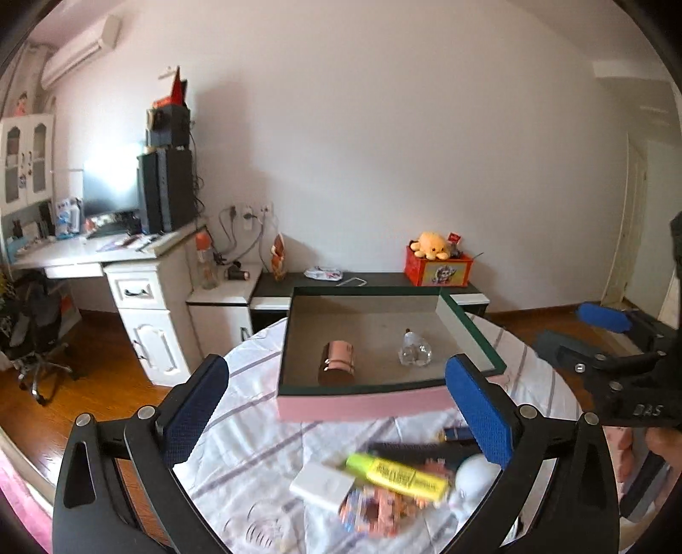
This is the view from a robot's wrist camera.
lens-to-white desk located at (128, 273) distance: 77.2 cm
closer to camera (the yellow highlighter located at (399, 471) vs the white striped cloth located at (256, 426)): The yellow highlighter
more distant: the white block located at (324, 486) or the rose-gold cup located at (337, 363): The rose-gold cup
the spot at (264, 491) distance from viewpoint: 17.7 cm
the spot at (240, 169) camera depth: 116.1 cm
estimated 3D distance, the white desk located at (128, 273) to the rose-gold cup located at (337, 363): 92.5 cm
